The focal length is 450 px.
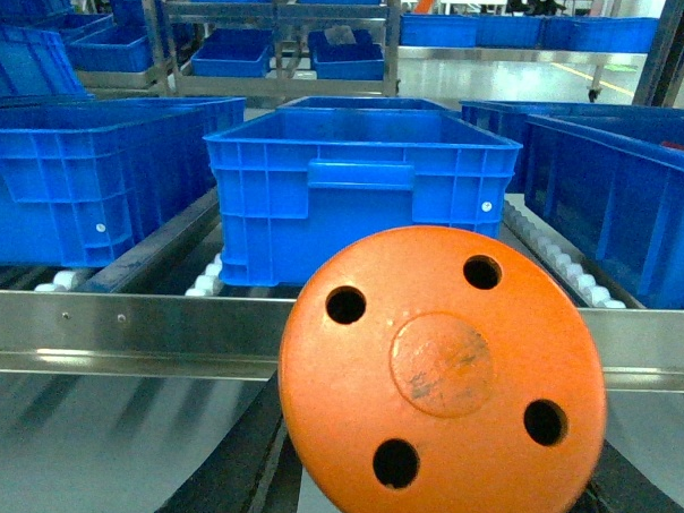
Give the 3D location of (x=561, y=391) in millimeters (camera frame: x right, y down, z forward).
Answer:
(31, 19, 63)

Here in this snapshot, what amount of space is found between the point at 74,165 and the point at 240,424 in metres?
0.536

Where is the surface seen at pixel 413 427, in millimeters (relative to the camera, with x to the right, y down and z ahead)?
(10, 24, 63)

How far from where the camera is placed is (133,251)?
1.852 feet

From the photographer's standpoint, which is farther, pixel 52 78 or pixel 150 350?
pixel 52 78

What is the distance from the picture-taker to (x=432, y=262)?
0.068 metres

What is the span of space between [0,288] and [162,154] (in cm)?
27.6

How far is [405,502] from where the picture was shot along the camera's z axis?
61 mm

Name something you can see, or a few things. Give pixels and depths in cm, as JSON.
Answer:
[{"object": "orange cap", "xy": [443, 372], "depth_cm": 6.3}]

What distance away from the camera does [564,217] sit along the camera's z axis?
2.371ft

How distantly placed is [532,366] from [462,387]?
11 millimetres

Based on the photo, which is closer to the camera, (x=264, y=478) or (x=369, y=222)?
(x=264, y=478)

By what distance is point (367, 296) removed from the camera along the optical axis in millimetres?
67

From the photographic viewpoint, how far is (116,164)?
0.552m

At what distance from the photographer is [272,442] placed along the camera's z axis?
0.070 meters

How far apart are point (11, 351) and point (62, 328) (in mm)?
67

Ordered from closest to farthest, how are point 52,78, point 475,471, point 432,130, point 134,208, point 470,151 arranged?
1. point 475,471
2. point 470,151
3. point 134,208
4. point 432,130
5. point 52,78

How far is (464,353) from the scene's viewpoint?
2.51 inches
